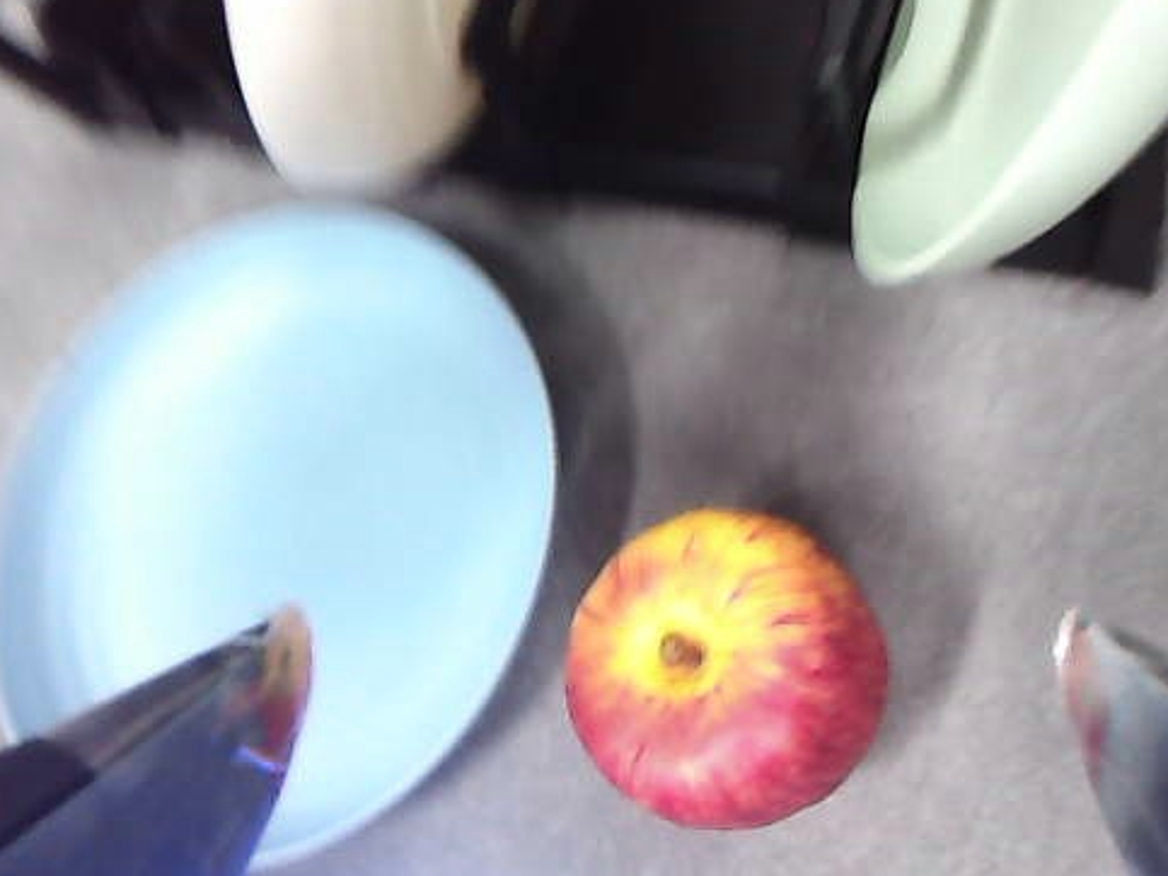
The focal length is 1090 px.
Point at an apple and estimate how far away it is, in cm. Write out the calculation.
Position in the image: (726, 649)
Edge pixels: (613, 560), (838, 786)
Size in pixels = sqrt((838 - 613)**2 + (786 - 560)**2) = 319 px
Physical size ~ 6.9 cm
Depth = focal length * physical size / size in pixels = 1090 * 6.9 / 319 = 23.6 cm
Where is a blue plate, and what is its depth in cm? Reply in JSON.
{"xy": [301, 419], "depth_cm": 35.9}
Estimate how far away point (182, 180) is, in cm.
41.7
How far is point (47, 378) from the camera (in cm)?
40.7
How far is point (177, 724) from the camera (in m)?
0.082
